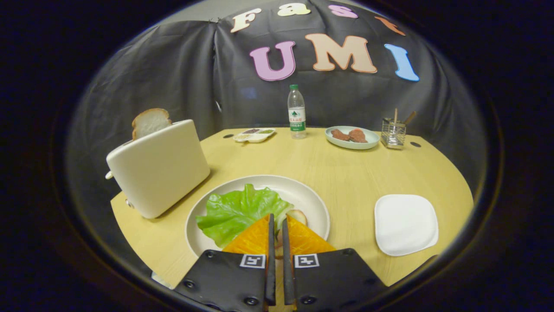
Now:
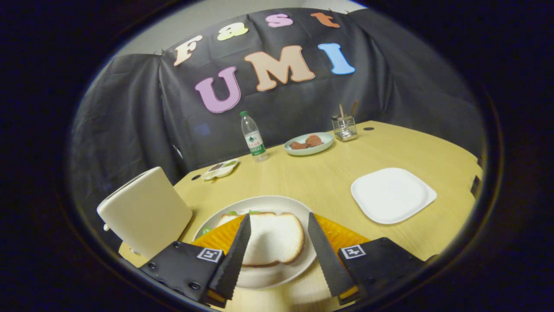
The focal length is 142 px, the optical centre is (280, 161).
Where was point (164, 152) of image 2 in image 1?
[204, 106]
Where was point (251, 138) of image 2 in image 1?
[294, 113]
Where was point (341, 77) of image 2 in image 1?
[403, 81]
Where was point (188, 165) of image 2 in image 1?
[224, 123]
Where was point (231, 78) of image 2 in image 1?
[288, 52]
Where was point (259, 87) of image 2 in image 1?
[315, 66]
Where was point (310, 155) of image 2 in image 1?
[348, 149]
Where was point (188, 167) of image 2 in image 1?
[224, 124]
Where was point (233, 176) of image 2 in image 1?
[265, 145]
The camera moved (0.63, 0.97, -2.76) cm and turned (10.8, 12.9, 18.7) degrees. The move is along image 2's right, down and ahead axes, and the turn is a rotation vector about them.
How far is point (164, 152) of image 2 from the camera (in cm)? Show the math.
In image 1: (204, 106)
Lens distortion: too large to triangulate
Depth by eye ≈ 73.3 cm
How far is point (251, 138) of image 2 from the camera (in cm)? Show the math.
In image 1: (294, 113)
Lens distortion: too large to triangulate
Depth by eye ≈ 56.6 cm
